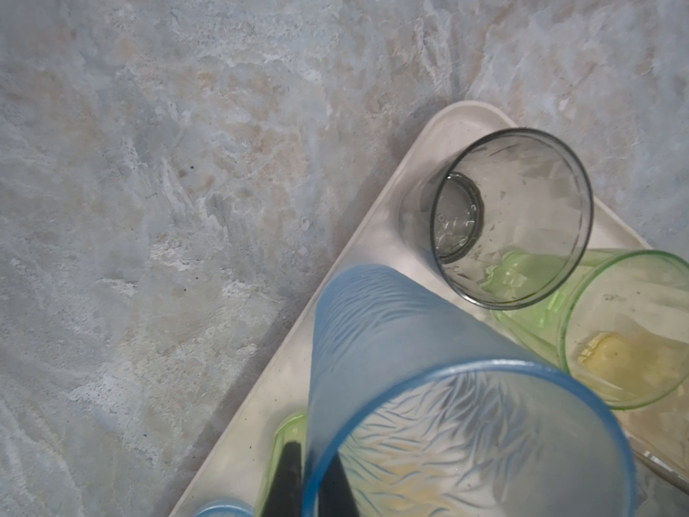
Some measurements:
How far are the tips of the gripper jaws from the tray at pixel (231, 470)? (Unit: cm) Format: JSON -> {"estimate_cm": 18}
